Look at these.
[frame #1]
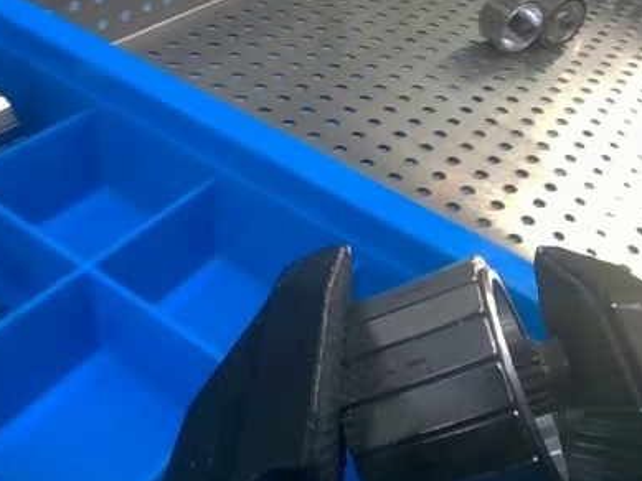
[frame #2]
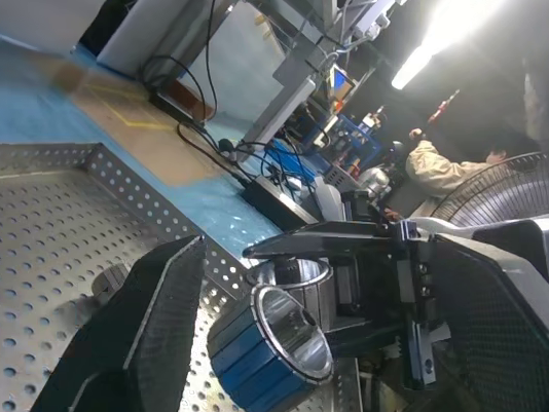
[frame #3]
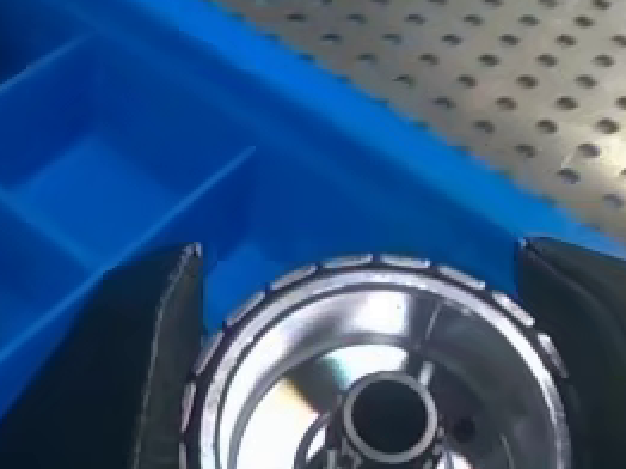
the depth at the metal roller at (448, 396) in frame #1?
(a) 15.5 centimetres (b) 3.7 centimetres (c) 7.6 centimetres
c
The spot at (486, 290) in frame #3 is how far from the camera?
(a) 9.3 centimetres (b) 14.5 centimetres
a
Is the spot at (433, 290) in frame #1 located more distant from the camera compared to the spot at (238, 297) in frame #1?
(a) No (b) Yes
a
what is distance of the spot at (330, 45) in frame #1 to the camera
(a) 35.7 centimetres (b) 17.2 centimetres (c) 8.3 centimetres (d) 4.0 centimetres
a
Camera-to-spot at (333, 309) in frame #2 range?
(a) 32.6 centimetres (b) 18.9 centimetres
b
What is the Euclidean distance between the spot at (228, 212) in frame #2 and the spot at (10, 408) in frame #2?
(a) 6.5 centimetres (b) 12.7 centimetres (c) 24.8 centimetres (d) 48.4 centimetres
d
